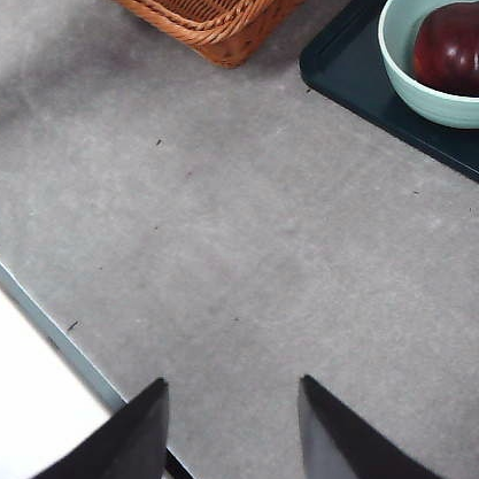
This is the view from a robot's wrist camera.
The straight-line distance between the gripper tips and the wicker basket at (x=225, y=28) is three hundred one millimetres.
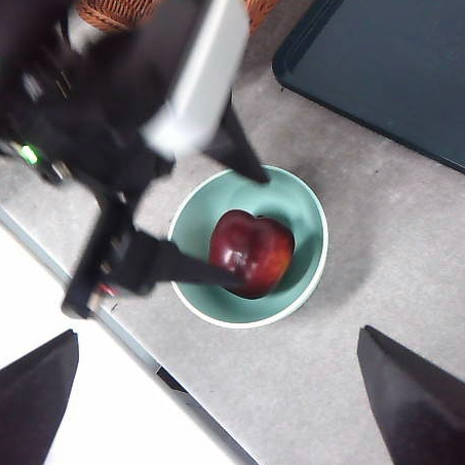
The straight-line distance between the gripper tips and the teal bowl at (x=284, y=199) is two hundred forty-five millimetres.
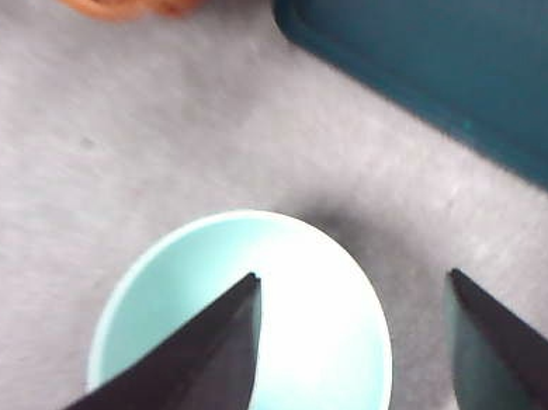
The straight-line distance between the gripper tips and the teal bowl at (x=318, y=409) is one hundred eighty-three millimetres.
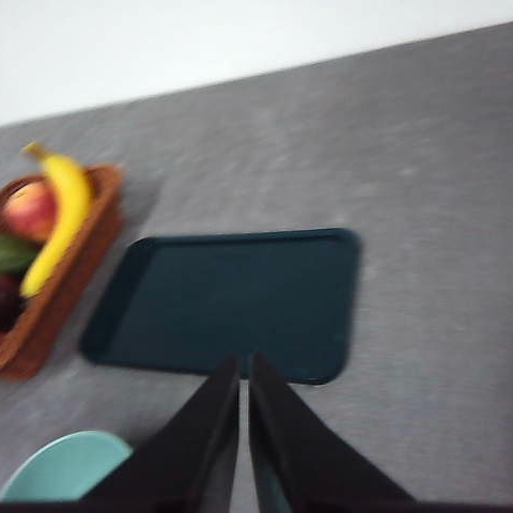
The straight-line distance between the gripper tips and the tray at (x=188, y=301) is three hundred fifty-two millimetres.
